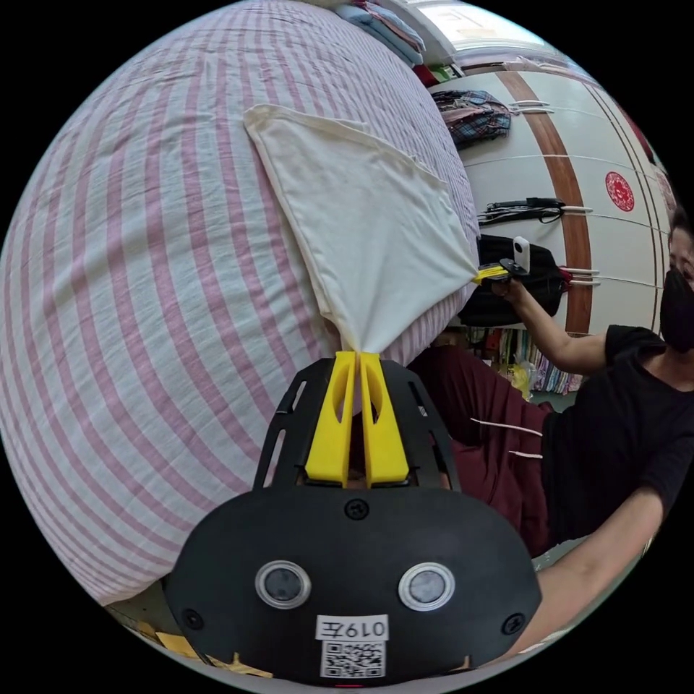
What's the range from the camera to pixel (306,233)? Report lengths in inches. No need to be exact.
9
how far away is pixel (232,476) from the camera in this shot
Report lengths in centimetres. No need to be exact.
19
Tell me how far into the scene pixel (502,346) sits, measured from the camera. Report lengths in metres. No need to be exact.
2.13
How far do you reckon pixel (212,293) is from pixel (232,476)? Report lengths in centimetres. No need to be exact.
20
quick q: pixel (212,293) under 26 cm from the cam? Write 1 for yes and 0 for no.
1
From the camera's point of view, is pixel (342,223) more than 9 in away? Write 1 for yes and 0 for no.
1
